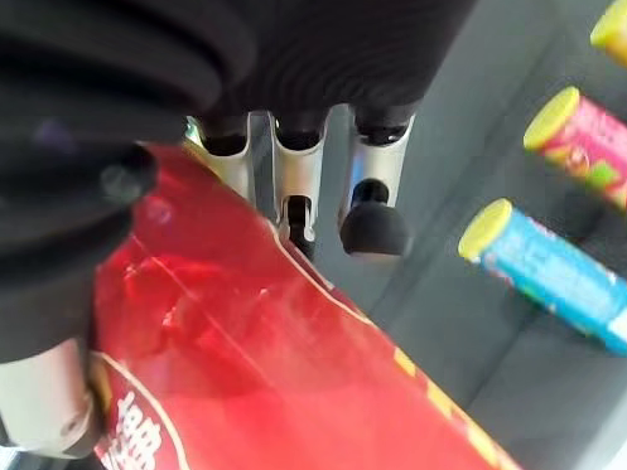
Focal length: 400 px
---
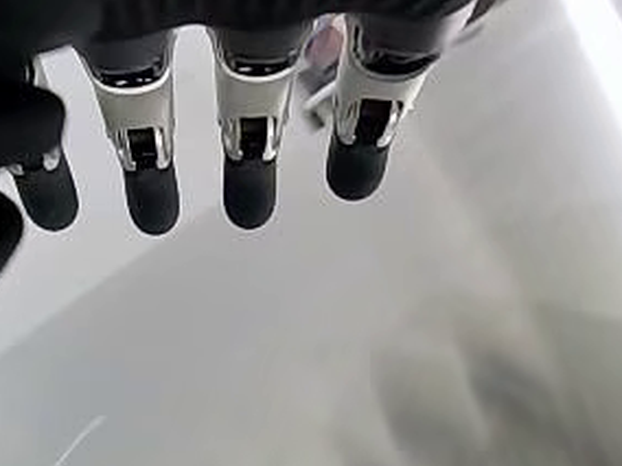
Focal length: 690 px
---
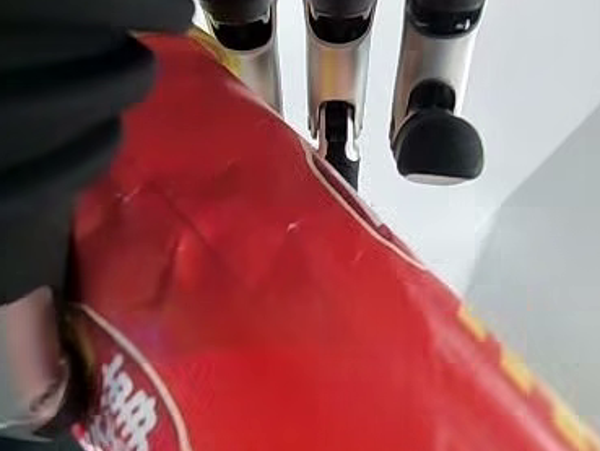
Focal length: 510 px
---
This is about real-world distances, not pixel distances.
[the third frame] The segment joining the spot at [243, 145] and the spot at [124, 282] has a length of 3.3 centimetres.
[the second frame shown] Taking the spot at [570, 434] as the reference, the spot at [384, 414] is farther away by 4.1 centimetres.
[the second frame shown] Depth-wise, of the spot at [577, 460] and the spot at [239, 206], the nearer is the spot at [577, 460].
